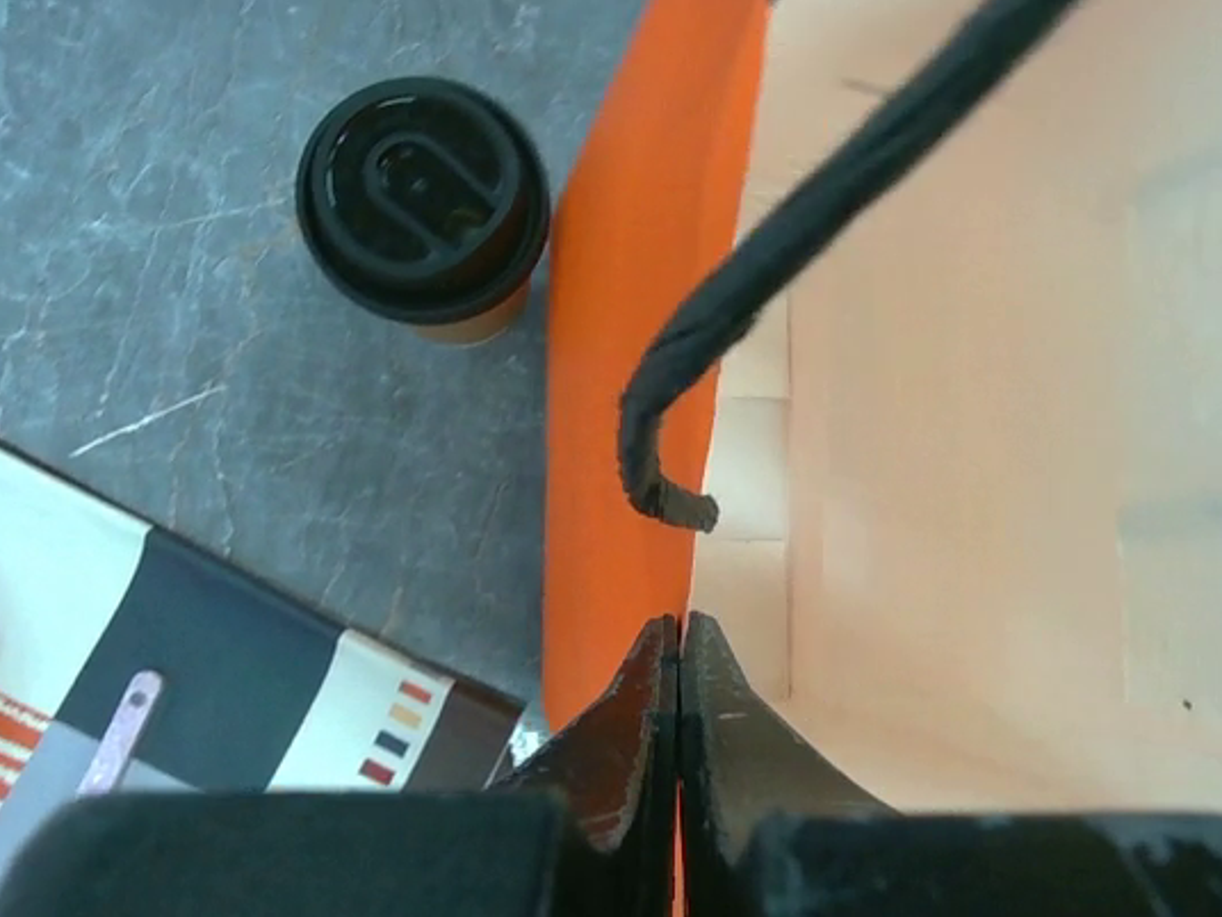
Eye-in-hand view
Input: Would the black lid seen at (420,179) make it through a 100 mm-wide passage? Answer yes or no.
Output: Yes.
